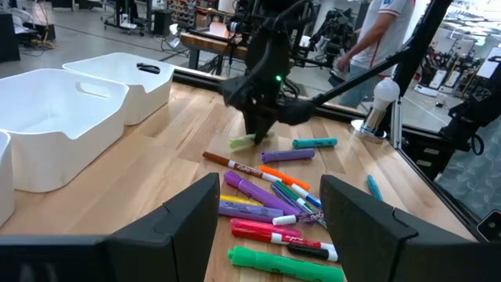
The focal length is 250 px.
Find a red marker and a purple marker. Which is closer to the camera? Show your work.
Red marker: pixel (263, 236), depth ~ 28.9 cm
Purple marker: pixel (249, 189), depth ~ 35.8 cm
Comparison: 28.9 < 35.8
Answer: red marker
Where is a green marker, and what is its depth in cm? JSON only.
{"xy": [294, 269], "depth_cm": 25.5}
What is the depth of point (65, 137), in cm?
27.3
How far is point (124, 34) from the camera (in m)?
4.720
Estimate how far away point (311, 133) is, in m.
0.624
